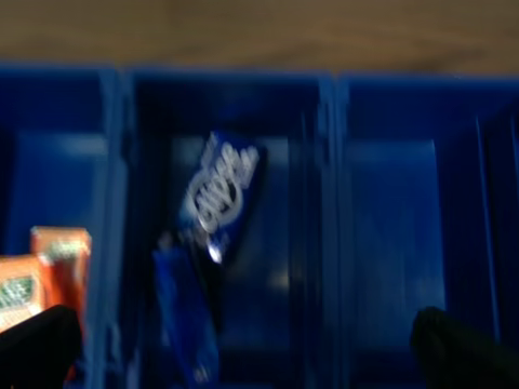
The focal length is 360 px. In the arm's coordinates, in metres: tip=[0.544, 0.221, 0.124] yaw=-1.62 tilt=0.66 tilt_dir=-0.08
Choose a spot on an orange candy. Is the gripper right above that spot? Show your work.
Orange candy: pixel (15, 291)
Where the gripper would land: (247, 279)
Gap right in the picture: about -0.117 m
Gap up in the picture: about -0.007 m
Picture right, in the arm's axes = (cos(yaw), sin(yaw)) = (cos(-1.62), sin(-1.62)) = (-0.049, -0.999)
Picture up, in the arm's axes = (-sin(yaw), cos(yaw)) = (0.999, -0.049)
Move = gap right * picture right + gap up * picture up = -0.117 * (-0.049, -0.999) + (-0.007) * (0.999, -0.049) = (-0.001, 0.117) m
Goal = tip + move = (0.544, 0.221) + (-0.001, 0.117) = (0.543, 0.338) m
Length of the move = sqrt((-0.001)^2 + 0.117^2) = 0.117 m
Lined up (within 0.02 m)? 0.117 >= 0.02, so no
